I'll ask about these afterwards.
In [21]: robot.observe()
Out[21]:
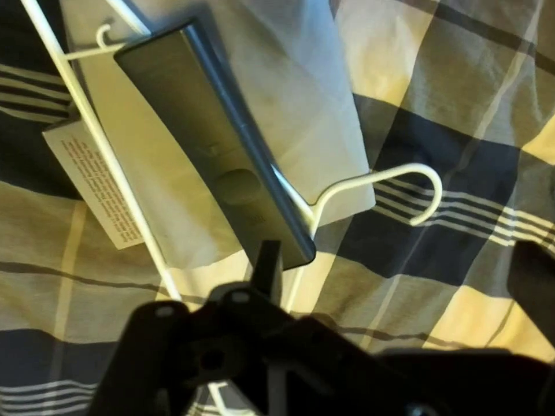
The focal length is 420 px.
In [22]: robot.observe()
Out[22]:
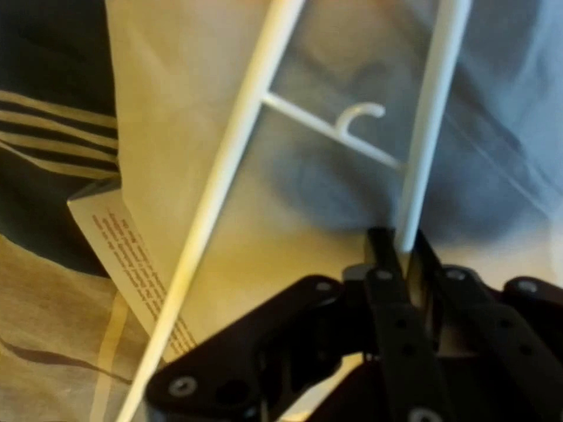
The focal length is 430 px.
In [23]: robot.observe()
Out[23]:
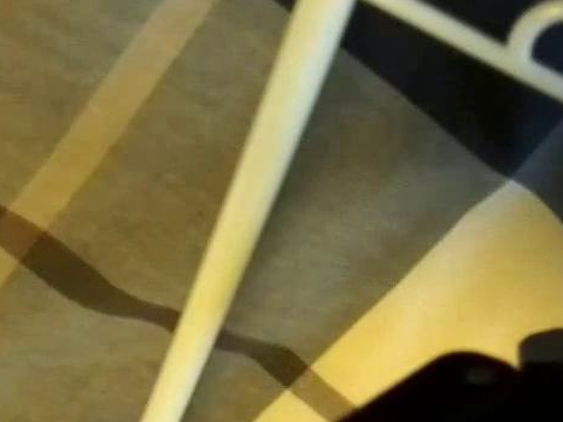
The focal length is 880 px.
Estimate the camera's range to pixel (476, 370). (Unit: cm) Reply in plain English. Around 11.7 cm.
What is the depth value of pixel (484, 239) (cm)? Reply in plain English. The depth is 20.5 cm.
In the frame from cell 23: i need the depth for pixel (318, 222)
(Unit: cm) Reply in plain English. Roughly 20.7 cm from the viewpoint.
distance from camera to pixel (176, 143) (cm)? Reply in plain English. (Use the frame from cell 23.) The camera is 20.2 cm from pixel (176, 143).
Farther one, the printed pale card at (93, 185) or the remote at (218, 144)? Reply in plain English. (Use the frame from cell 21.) The farther one is the printed pale card.
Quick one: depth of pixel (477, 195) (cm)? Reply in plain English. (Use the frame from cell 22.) Roughly 15.5 cm from the viewpoint.
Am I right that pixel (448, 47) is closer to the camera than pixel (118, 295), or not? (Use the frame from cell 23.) Yes
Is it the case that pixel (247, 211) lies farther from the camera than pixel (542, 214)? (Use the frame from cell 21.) No
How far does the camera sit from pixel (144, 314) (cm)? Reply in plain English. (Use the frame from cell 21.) Estimated at 10.8 cm.
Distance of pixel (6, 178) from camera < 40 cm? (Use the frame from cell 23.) Yes
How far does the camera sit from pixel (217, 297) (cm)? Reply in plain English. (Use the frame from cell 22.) Maybe 19.4 cm.
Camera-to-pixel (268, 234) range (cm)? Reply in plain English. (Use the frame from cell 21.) Estimated at 31.8 cm.
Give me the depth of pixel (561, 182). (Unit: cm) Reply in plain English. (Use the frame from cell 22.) Approximately 15.4 cm.
